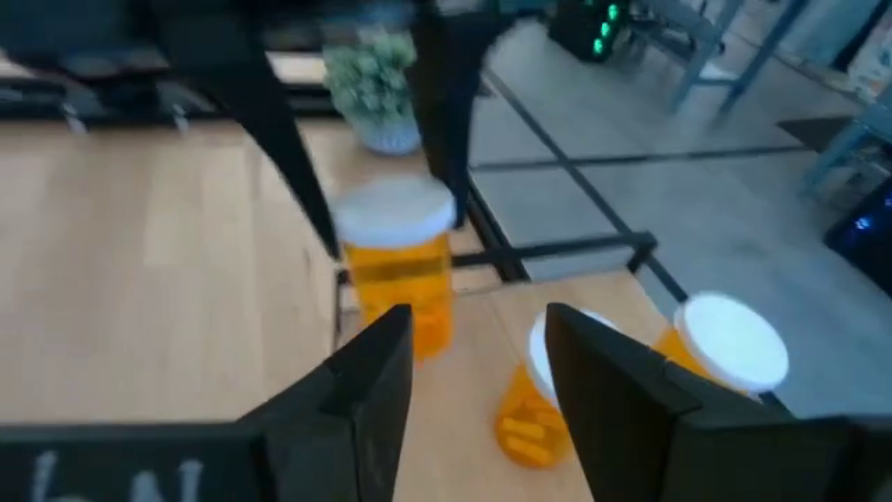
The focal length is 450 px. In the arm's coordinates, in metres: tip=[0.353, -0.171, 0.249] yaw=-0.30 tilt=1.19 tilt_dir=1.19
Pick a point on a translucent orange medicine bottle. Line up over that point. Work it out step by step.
Translucent orange medicine bottle: at (395, 215)
Spot straight below the gripper: (416, 492)
Offset right in the image: about -0.025 m
Offset up in the image: about 0.063 m
Image right, in the arm's axes = (cos(yaw), sin(yaw)) = (cos(-0.30), sin(-0.30)) = (0.955, -0.296)
Image up, in the arm's axes = (-sin(yaw), cos(yaw)) = (0.296, 0.955)
Move = offset right * image right + offset up * image up = -0.025 * (0.955, -0.296) + 0.063 * (0.296, 0.955) = (-0.005, 0.068) m
Goal = tip + move = (0.353, -0.171) + (-0.005, 0.068) = (0.348, -0.103) m
Distance to move = sqrt((-0.005)^2 + 0.068^2) = 0.068 m
Lined up before moving (within 0.02 m)? 0.068 >= 0.02, so no
